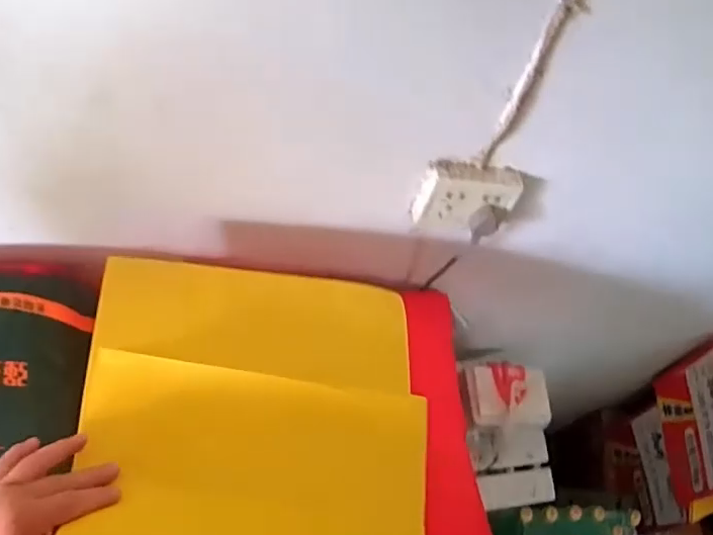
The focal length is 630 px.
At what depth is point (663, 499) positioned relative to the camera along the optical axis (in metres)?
1.349

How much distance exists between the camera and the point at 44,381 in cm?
58.8

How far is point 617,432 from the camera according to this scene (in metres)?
1.483

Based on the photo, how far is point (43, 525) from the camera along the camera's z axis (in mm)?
391

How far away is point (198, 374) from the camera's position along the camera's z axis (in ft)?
1.807

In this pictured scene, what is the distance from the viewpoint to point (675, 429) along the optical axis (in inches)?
51.42

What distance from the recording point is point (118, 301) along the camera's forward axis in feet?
1.889

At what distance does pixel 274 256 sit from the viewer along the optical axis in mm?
761

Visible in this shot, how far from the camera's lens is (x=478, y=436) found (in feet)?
3.161
